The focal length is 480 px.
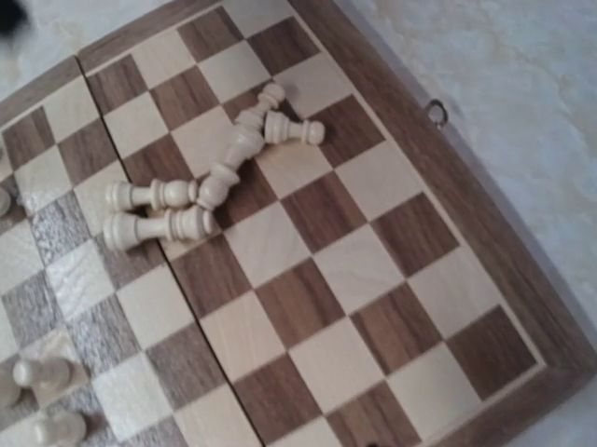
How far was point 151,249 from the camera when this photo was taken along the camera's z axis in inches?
8.56

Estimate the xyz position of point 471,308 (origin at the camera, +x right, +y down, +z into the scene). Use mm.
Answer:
(77, 37, 197)

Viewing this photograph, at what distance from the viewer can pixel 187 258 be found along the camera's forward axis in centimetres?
21.4

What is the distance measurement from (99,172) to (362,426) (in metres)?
0.175

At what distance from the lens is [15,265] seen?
0.222 m

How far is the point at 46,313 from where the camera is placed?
213 millimetres

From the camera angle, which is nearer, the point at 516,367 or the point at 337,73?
the point at 516,367

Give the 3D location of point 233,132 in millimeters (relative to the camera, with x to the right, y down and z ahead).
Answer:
(-28, -42, 217)

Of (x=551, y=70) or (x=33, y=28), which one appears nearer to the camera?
(x=551, y=70)

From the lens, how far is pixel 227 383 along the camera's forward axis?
0.196 m

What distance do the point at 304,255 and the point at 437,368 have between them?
0.075 metres

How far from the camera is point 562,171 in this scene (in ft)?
0.779

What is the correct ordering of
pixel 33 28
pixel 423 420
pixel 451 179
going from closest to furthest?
pixel 423 420, pixel 451 179, pixel 33 28

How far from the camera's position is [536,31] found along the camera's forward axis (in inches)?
10.45

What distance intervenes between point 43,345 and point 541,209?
25.9 centimetres

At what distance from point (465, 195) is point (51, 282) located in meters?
0.203

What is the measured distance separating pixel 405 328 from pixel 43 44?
29.7cm

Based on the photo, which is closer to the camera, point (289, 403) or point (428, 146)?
point (289, 403)

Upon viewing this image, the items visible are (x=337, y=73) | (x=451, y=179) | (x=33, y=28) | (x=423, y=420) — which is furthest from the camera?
(x=33, y=28)

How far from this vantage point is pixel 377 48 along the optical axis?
26.9 centimetres

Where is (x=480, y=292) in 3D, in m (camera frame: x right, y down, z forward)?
(0.082, 0.030, 0.199)

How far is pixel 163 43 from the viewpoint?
0.254 m

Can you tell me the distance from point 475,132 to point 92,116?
0.208m
